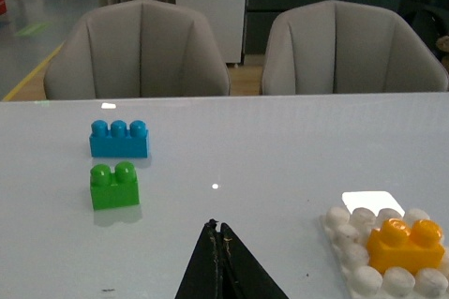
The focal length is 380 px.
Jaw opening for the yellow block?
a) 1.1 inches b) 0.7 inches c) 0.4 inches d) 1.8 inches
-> d)
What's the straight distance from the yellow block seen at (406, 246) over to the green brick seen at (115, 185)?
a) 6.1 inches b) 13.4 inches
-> b)
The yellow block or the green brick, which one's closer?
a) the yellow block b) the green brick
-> a)
